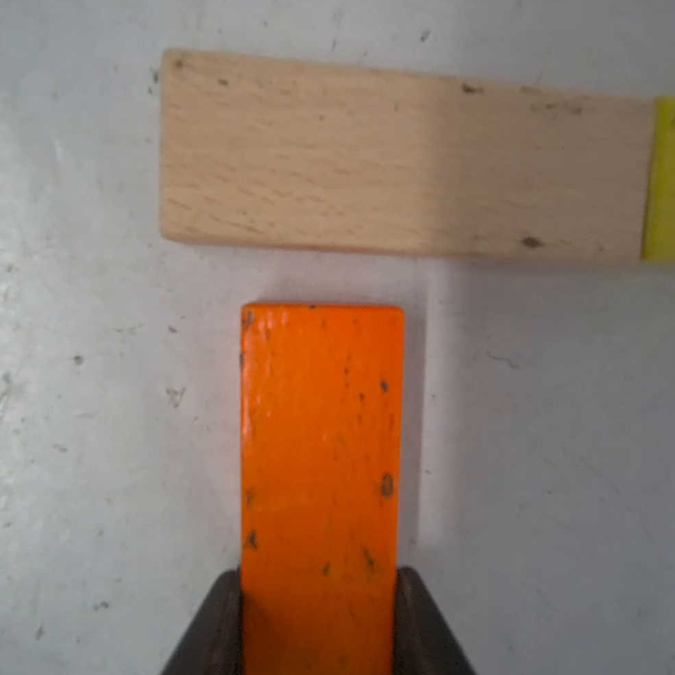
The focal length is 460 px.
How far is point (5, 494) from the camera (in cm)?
9.0
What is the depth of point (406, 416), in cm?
9.9
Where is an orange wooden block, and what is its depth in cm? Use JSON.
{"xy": [323, 356], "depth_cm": 7.8}
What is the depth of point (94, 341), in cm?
8.9
